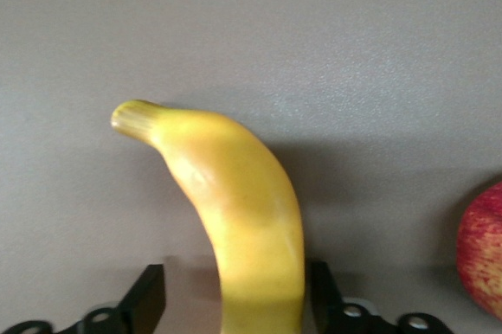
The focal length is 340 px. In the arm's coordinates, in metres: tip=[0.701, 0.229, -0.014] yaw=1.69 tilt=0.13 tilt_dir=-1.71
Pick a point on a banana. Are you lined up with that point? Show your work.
Banana: at (241, 226)
Spot straight below the gripper: (238, 277)
Offset right in the image ≈ 0.011 m
Offset up in the image ≈ 0.038 m
Image right, in the arm's axes = (cos(yaw), sin(yaw)) = (cos(1.69), sin(1.69)) = (-0.119, 0.993)
Image up, in the arm's axes = (-sin(yaw), cos(yaw)) = (-0.993, -0.119)
Move = offset right × image right + offset up × image up = 0.011 × (-0.119, 0.993) + 0.038 × (-0.993, -0.119) = (-0.039, 0.006) m
Goal = tip + move = (0.701, 0.229) + (-0.039, 0.006) = (0.662, 0.235) m
Distance to move = √((-0.039)² + 0.006²) = 0.039 m
Lined up (within 0.02 m)? 0.039 ≥ 0.02, so no
